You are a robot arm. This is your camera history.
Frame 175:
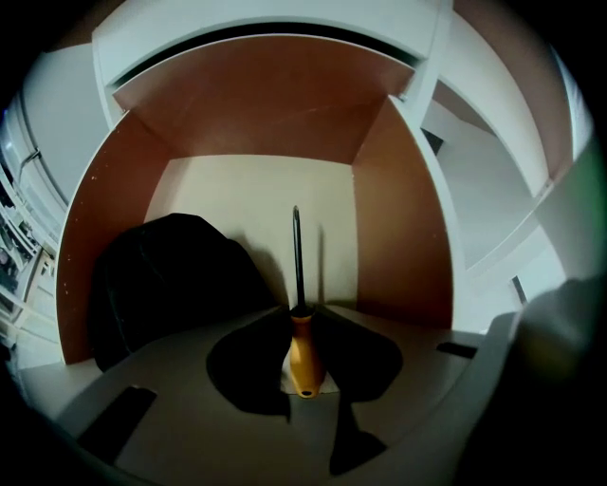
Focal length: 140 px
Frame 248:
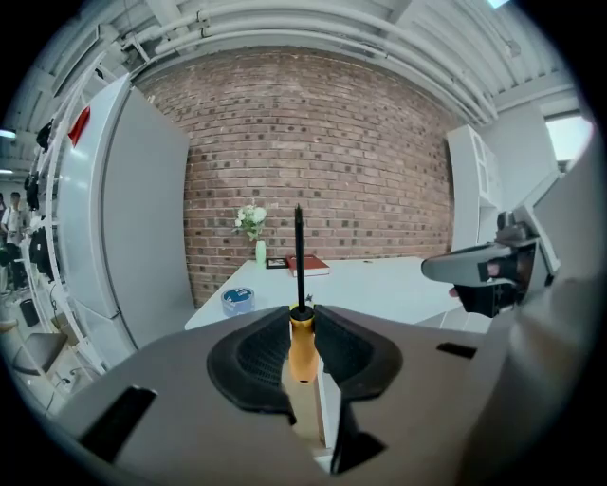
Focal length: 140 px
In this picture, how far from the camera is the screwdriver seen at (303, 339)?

9.8 centimetres

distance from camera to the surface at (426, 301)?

36.6 centimetres

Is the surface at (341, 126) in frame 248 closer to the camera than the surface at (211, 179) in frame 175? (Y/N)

N

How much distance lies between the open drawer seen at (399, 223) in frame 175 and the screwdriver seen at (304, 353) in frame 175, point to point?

11.7 centimetres

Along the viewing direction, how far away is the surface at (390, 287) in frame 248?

49.0 centimetres

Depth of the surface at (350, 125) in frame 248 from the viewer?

77.5 centimetres

